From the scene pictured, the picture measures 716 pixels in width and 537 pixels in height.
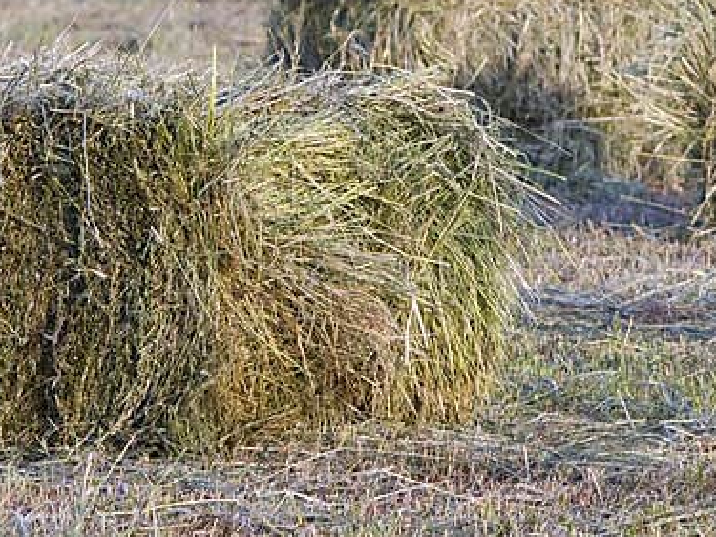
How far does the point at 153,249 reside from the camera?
1157 cm

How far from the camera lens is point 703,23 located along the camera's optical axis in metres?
18.0

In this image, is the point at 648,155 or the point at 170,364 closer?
the point at 170,364

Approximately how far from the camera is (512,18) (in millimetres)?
20014

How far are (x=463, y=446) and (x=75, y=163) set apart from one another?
42.5 inches

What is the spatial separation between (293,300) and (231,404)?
37 centimetres

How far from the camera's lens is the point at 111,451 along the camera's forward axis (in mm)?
11567

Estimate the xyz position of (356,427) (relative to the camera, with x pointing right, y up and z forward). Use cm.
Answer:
(0, -37, 1206)

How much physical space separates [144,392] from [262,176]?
60 centimetres

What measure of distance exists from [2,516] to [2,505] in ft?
0.75

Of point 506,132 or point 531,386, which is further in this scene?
point 506,132

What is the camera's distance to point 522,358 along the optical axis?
44.3 feet

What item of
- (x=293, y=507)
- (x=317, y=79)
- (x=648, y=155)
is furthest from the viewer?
(x=648, y=155)

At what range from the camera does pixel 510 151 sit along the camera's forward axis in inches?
519

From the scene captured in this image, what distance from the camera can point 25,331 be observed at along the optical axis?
11.6m

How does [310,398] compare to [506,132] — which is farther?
[506,132]

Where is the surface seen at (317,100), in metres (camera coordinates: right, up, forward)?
(-0.10, 0.40, 12.54)

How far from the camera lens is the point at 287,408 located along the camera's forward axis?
1192cm

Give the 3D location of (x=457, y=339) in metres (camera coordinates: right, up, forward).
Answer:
(0.24, -0.17, 12.35)

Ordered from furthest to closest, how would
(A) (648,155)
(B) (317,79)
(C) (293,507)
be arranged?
(A) (648,155), (B) (317,79), (C) (293,507)

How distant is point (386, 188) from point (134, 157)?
2.99 ft

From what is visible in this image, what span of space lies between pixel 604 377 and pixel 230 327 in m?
1.66

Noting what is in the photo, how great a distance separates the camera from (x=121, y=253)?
11597 millimetres
